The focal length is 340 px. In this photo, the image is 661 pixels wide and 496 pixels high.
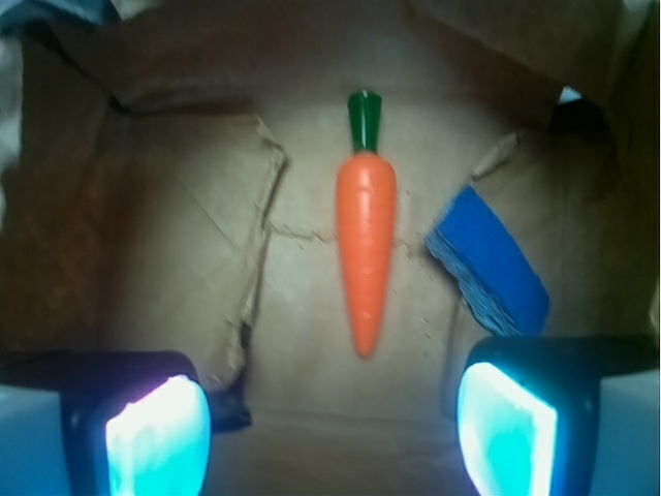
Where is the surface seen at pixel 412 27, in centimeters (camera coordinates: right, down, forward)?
(4.6, -10.5, 15.3)

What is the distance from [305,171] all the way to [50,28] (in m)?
0.121

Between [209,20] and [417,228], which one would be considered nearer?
[209,20]

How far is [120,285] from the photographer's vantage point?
180mm

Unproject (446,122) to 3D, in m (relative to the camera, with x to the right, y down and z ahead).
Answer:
(0.071, -0.070, 0.180)

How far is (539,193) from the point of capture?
171mm

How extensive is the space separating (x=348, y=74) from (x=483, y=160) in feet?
0.272

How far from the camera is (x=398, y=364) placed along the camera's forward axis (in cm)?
17.0

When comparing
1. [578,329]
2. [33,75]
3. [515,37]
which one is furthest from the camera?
[578,329]

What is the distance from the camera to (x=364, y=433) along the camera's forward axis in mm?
166

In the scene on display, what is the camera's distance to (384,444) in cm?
16.5

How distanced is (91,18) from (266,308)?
136 mm

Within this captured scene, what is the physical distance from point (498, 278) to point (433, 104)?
98 millimetres

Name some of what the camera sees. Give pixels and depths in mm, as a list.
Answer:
- blue sponge block [492, 262]: 147 mm
- carrot [366, 237]: 158 mm

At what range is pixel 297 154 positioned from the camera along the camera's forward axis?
184 millimetres

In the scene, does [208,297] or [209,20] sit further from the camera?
[208,297]

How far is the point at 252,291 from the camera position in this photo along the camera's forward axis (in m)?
0.176

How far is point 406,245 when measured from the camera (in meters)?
0.178
